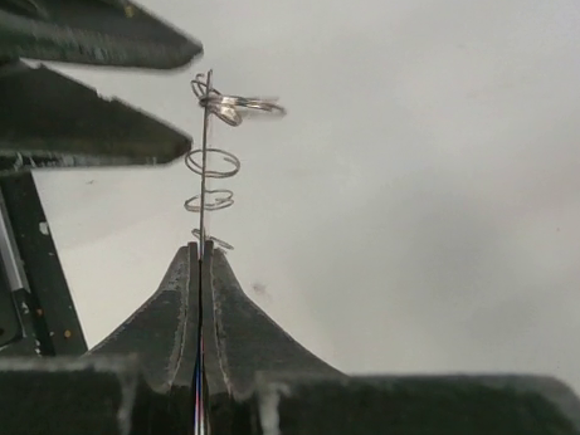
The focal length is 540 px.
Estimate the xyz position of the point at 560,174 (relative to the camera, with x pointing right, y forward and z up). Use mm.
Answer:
(243, 534, 40)

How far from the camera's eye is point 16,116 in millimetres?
137

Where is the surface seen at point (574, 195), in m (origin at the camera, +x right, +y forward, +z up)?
(0.250, 0.527, 0.020)

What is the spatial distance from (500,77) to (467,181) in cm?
12.9

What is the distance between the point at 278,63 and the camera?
56.1cm

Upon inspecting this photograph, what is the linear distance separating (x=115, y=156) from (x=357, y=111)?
16.96 inches

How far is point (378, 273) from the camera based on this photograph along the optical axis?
48.0 cm

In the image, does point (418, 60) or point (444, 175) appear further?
point (418, 60)

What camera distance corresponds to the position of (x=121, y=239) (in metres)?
0.469

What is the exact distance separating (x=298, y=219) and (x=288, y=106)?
122 millimetres

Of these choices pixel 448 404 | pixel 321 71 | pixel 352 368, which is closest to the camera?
pixel 448 404

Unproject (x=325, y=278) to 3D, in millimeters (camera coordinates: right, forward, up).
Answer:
(28, 473, -51)

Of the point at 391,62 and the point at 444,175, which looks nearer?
the point at 444,175

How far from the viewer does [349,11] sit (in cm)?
59.6

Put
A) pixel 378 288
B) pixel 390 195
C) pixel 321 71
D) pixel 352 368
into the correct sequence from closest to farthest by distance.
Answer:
pixel 352 368
pixel 378 288
pixel 390 195
pixel 321 71

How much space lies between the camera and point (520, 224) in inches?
20.08

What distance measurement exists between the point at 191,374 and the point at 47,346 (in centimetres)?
41.6

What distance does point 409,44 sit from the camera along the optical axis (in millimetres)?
583

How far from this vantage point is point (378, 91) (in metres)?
0.556

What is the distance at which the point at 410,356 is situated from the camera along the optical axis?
454mm

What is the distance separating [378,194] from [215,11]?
0.883 feet

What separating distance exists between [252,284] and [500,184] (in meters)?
0.245

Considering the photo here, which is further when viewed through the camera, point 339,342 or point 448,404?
point 339,342
